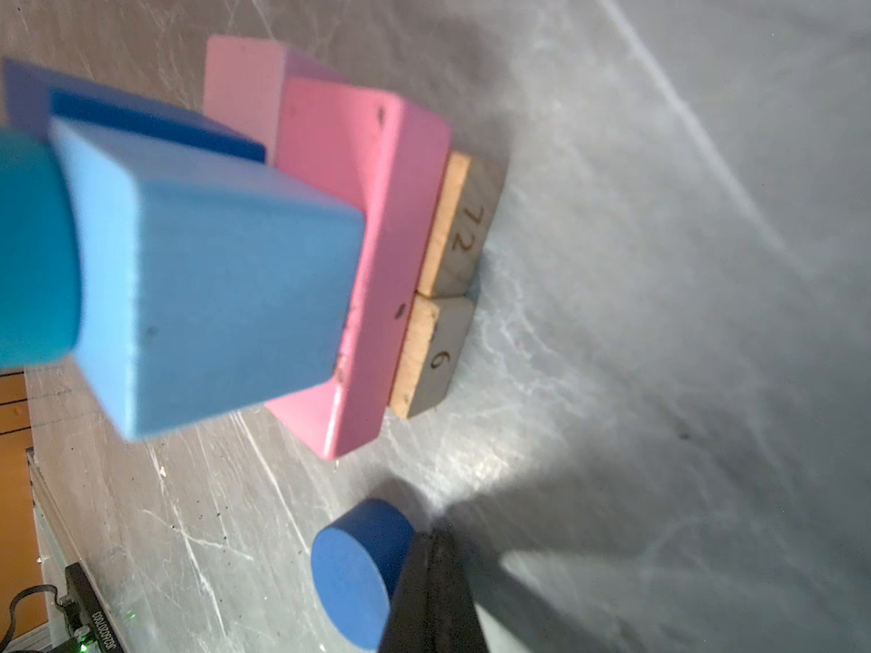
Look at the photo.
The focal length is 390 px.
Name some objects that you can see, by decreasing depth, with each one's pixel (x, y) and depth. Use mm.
blue cylinder: [357, 561]; 95 mm
small wooden block: [437, 330]; 76 mm
pink block: [245, 79]; 75 mm
small wooden block: [472, 187]; 70 mm
pink block: [384, 154]; 57 mm
light blue block: [214, 284]; 45 mm

